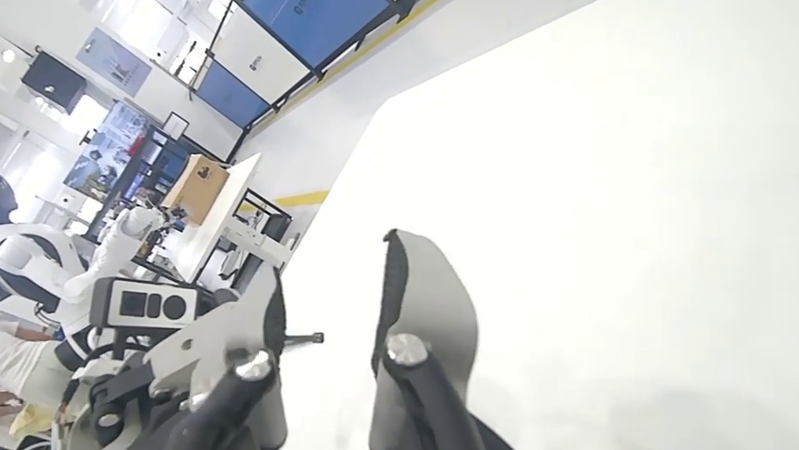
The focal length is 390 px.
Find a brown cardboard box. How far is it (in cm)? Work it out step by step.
Pixel: (195, 191)
Edge pixels: (184, 209), (212, 160)
Size in pixels = sqrt((212 - 184)^2 + (209 - 160)^2) = 56 px
Physical size: about 30.1 cm
Depth = focal length * physical size / size in pixels = 390 * 30.1 / 56 = 209.6 cm
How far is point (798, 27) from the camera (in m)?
0.229
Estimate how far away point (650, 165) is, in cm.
26.2
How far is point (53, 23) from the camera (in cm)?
358.3
